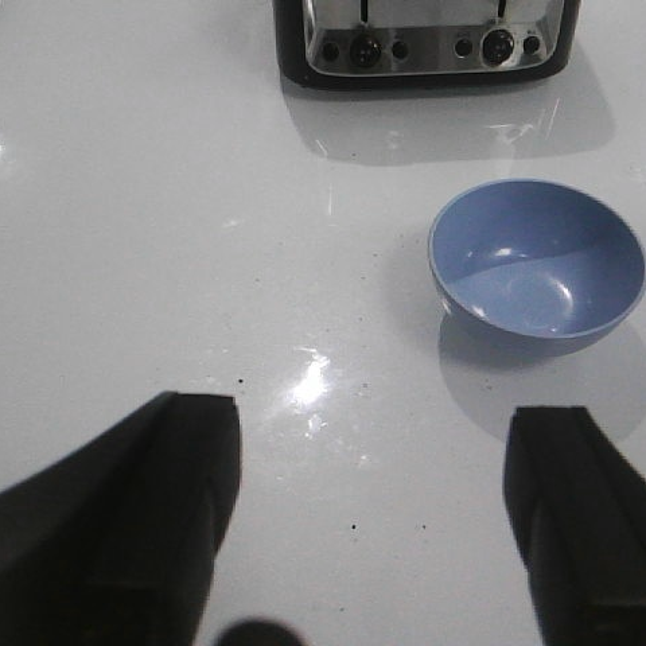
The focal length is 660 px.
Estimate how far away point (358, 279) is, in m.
0.468
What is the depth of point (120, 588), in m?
0.075
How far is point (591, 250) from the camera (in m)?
0.451
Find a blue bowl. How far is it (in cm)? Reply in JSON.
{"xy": [539, 269], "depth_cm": 46.5}
